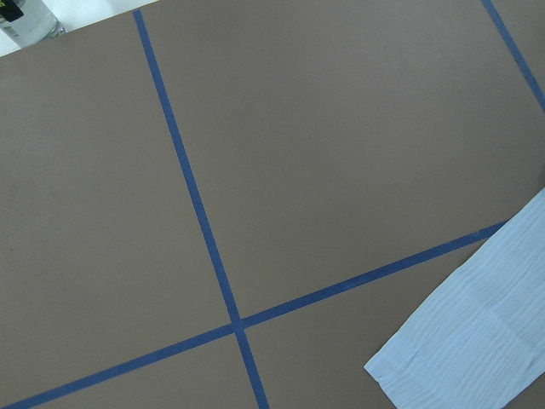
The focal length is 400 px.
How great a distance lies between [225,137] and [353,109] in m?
0.15

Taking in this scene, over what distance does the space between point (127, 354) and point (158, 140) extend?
0.768ft

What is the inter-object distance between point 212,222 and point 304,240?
101 mm

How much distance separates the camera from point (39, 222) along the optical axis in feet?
1.44

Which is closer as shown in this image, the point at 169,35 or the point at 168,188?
the point at 168,188

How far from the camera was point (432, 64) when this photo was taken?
45.7 cm

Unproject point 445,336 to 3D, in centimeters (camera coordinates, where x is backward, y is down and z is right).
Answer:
(-39.3, 12.9, 17.2)

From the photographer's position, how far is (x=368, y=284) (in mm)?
409

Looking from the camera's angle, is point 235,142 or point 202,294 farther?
point 235,142

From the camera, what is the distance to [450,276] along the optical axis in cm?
40.6

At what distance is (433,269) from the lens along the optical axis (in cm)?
40.9

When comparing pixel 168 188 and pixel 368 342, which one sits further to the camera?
pixel 168 188

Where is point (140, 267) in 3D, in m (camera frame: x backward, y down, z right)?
(-0.424, 0.064, -0.141)

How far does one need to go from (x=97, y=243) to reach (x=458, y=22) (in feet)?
1.59

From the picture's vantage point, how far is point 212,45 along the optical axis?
0.48m

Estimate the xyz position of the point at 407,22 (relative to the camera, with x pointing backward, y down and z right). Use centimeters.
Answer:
(-47.0, -21.9, 16.0)

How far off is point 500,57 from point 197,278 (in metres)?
0.42

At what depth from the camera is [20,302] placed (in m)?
0.42

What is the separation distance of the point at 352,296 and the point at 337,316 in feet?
0.09

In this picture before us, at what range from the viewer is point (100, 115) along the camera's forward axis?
464mm

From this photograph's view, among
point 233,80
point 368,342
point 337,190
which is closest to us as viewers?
point 368,342

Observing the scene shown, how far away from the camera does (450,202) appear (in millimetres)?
422

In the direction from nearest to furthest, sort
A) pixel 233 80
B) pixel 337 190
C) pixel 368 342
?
1. pixel 368 342
2. pixel 337 190
3. pixel 233 80
